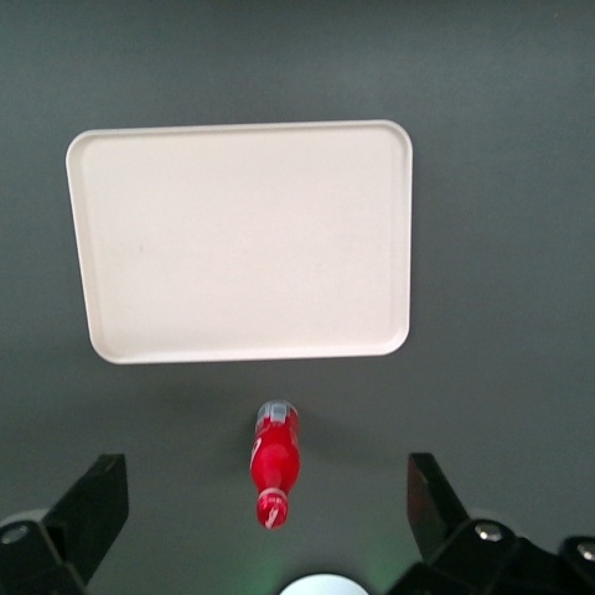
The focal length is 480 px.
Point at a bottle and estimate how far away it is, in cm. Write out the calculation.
Location: (274, 455)
Endpoints: (251, 464), (299, 464)
Size in pixels = 299 - 251 = 48 px
Real size ≈ 5.0 cm
Distance from the camera = focal length × real size / size in pixels = 480 × 5.0 / 48 = 50.0 cm
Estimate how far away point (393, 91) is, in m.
0.51
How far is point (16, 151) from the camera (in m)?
0.52
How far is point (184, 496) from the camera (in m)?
0.63
